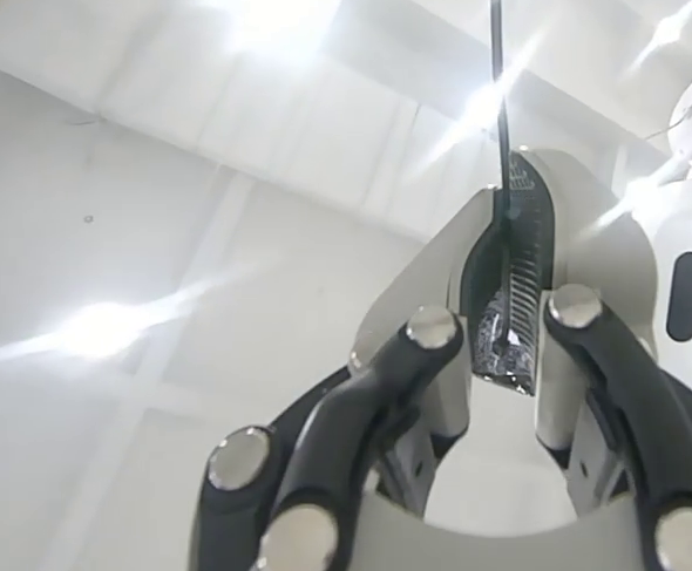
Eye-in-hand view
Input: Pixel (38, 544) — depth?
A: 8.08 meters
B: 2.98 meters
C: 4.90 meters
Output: C
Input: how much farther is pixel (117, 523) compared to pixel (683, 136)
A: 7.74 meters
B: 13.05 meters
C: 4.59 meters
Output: C
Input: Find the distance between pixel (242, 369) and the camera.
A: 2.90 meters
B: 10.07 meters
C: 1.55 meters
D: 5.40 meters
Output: D
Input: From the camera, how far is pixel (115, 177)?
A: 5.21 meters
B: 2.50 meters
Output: A
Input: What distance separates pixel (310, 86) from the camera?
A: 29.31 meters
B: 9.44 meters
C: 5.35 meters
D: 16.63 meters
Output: C
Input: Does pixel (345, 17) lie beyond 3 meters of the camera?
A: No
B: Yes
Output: B
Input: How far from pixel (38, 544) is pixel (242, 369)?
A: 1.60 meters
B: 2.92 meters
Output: A
